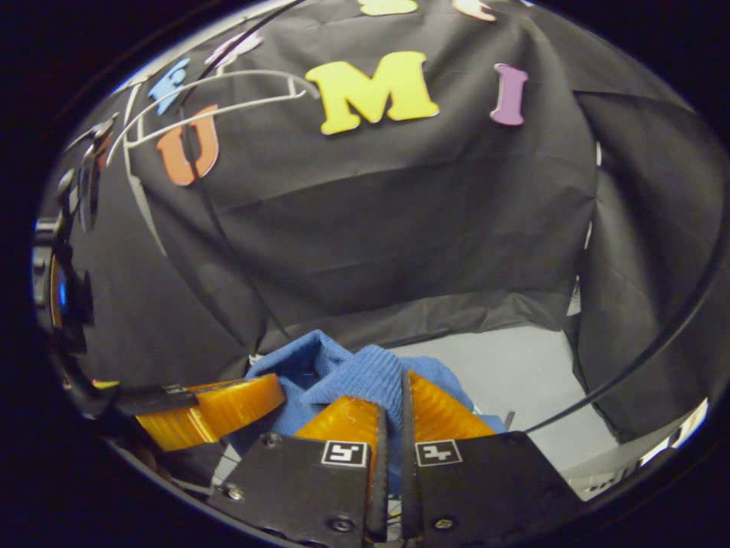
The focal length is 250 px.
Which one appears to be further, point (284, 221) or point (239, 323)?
point (239, 323)

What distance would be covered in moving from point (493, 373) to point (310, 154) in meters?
1.16

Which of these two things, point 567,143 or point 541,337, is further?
point 541,337

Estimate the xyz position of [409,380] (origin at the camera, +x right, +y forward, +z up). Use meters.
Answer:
(0.023, 0.121, -0.067)

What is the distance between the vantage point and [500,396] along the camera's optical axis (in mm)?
751

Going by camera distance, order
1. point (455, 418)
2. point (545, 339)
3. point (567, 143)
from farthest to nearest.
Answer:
point (545, 339) > point (567, 143) > point (455, 418)

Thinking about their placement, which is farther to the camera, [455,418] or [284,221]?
[284,221]

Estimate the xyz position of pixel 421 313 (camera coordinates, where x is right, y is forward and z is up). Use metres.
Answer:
(0.247, 1.029, -0.196)

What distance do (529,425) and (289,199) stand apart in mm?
1295

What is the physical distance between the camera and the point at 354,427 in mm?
82

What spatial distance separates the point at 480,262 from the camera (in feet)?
2.85

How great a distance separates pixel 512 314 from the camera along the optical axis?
0.94 meters

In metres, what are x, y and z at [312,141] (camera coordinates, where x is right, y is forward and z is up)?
(-0.172, 0.623, 0.451)

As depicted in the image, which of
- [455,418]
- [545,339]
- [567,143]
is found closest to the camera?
[455,418]

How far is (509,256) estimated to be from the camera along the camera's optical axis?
826 millimetres

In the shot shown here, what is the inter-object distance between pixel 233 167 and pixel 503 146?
82.8cm

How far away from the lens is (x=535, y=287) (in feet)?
2.85

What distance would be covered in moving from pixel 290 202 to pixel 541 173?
2.797ft

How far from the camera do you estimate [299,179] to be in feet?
2.25

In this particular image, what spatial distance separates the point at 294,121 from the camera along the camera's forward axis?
56.3cm

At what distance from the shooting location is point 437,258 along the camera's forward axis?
869 millimetres

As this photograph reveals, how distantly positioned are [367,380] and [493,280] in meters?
0.96

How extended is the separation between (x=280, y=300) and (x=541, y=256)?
3.509ft
